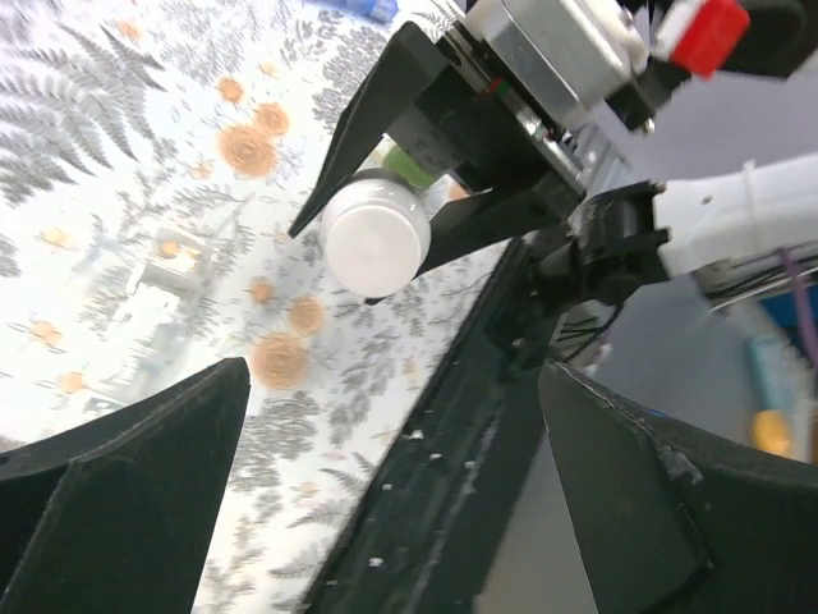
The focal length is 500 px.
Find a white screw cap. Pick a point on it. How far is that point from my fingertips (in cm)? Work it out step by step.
Where the fingertips would meet: at (394, 372), depth ≈ 14.9 cm
White screw cap: at (375, 233), depth ≈ 19.9 cm
Forward = object depth − fingertip depth = 19.9 − 14.9 = 5.0 cm
Right of the fingertips ≈ -0.8 cm
Down from the fingertips ≈ -4.9 cm
Distance = √(forward² + right² + down²) = √(5.0² + (-0.8)² + (-4.9)²) = 7.0 cm
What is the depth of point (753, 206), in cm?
35.7
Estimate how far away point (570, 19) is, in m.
0.134
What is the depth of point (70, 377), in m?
0.294
